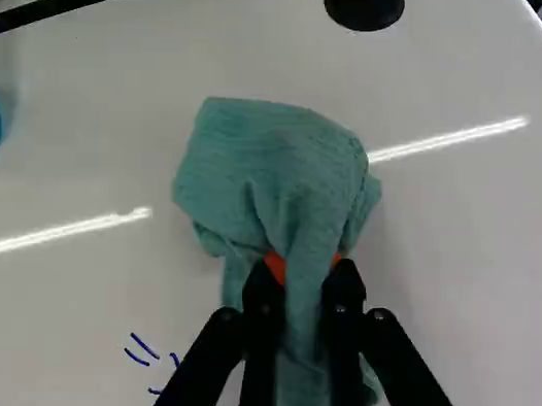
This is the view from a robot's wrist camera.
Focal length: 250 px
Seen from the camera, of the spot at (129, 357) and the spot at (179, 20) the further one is the spot at (179, 20).
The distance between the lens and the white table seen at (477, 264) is 18.6 cm.
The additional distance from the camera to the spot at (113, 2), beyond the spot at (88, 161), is 6.0 cm.
